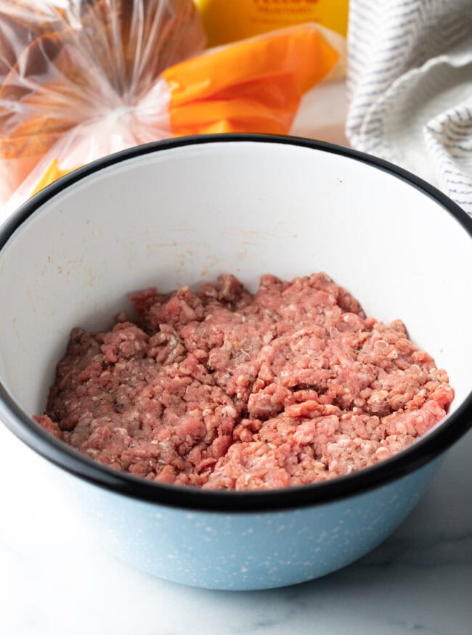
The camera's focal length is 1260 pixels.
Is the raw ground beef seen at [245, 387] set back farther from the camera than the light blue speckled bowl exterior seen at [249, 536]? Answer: yes
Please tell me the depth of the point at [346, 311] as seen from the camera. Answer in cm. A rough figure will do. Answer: around 62 cm
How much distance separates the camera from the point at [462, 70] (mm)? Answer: around 753 mm
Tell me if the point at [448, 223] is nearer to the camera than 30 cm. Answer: no
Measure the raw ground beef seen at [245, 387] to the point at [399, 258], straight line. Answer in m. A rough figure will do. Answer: around 0.10 m
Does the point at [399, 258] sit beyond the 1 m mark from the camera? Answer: no
